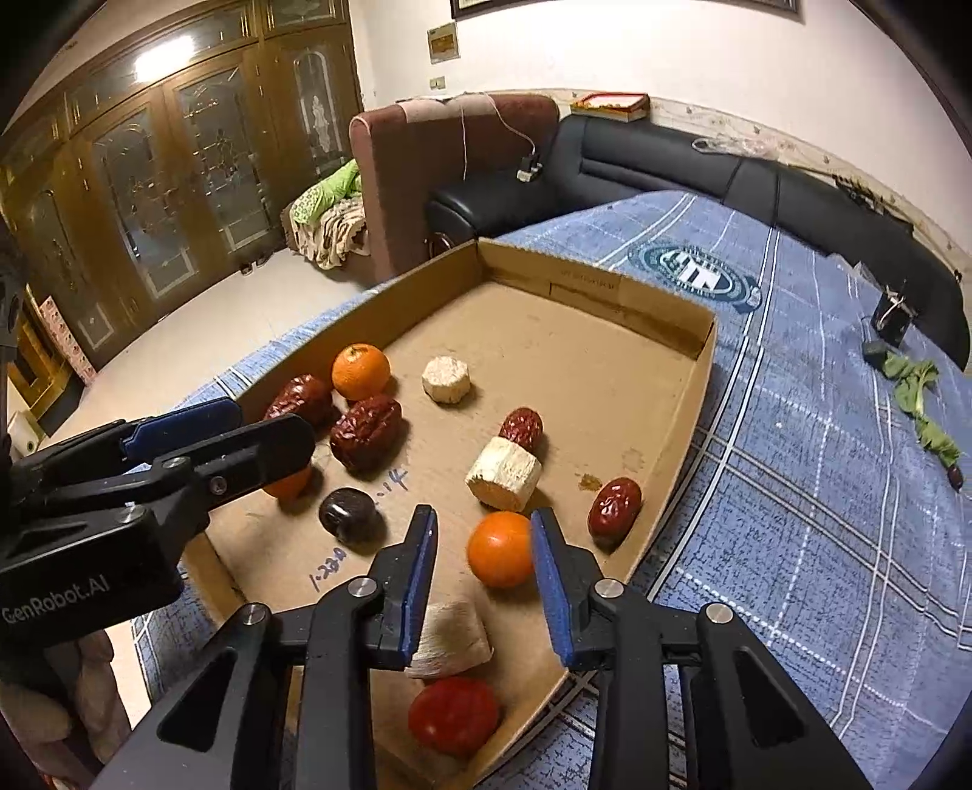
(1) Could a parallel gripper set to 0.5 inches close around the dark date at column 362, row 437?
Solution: nope
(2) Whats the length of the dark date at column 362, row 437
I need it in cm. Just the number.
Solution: 4.3
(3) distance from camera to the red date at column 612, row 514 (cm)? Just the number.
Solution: 14.3
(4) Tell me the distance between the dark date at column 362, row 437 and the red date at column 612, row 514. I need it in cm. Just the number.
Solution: 11.9
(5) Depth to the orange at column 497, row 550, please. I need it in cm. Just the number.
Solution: 12.6
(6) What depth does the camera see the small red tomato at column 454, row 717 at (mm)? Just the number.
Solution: 89
